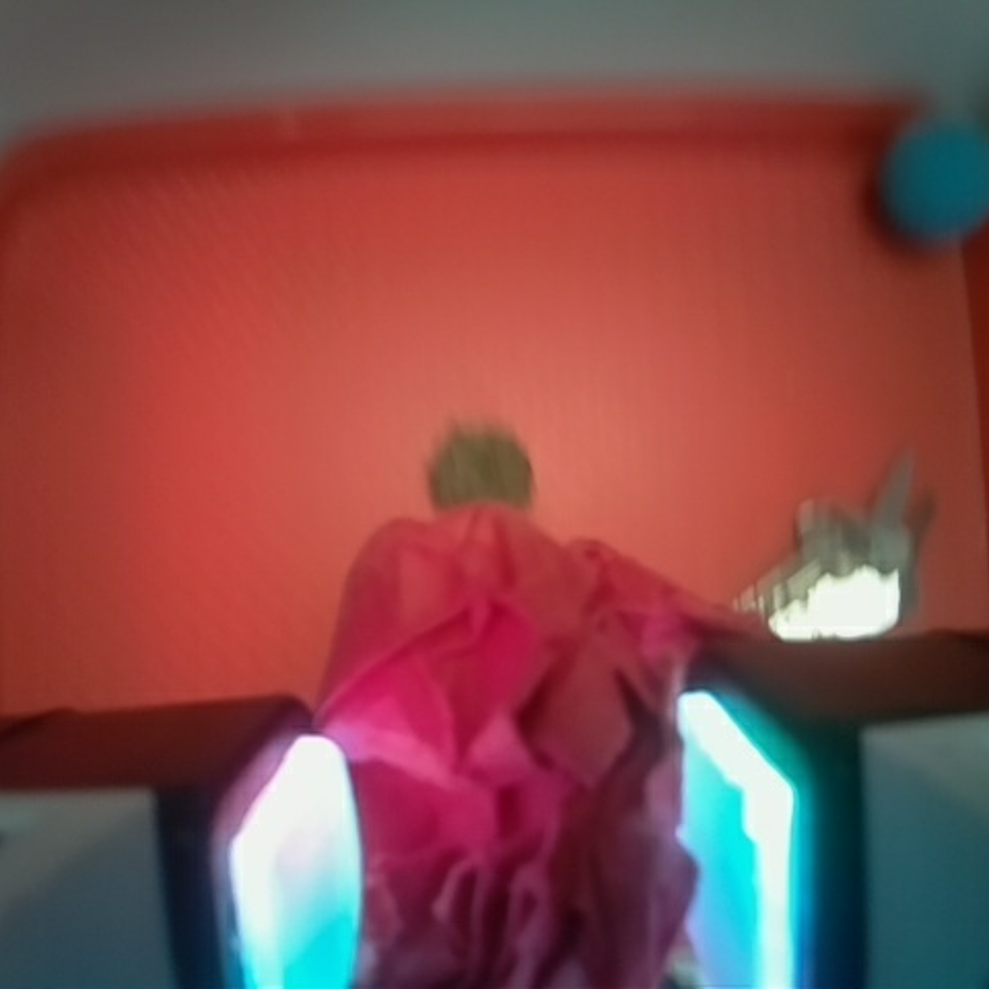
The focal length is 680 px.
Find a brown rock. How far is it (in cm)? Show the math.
Position in the image: (481, 466)
Endpoints: (429, 466), (530, 466)
Size in pixels = 530 - 429 = 101 px
Physical size ≈ 3.7 cm
Distance = focal length × physical size / size in pixels = 680 × 3.7 / 101 = 24.9 cm
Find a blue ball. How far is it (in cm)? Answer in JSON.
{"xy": [942, 180], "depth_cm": 23.3}
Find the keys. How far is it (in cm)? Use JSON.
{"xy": [849, 567], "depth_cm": 24.8}
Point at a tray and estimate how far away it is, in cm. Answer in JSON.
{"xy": [192, 371], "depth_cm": 25.5}
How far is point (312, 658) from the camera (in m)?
0.249
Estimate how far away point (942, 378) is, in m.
0.253
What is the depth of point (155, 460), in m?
0.253
